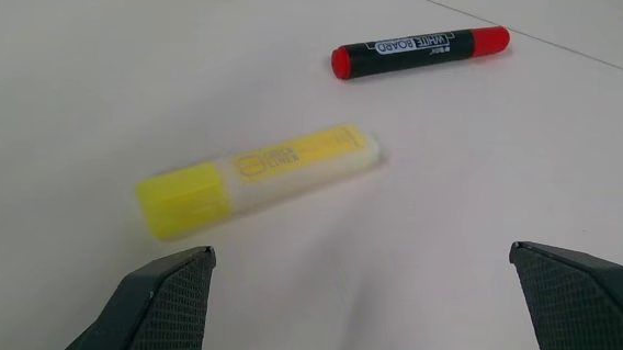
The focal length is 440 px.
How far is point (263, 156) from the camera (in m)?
0.19
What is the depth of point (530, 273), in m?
0.10
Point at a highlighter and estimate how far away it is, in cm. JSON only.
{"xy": [256, 177], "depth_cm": 18.2}
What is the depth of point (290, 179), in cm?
18.8
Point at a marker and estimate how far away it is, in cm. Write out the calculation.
Location: (420, 51)
Edges: (418, 35), (423, 66)
Span in pixels = √((423 - 418)² + (66 - 35)²) = 31 px
Physical span ≈ 1.8 cm
Depth = focal length · physical span / span in pixels = 440 · 1.8 / 31 = 25.5 cm
